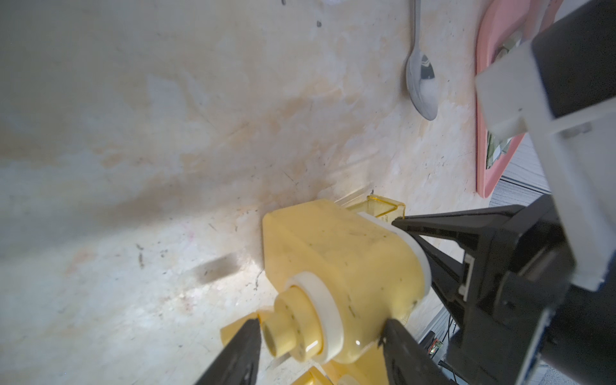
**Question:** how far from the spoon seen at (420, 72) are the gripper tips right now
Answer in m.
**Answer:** 0.19m

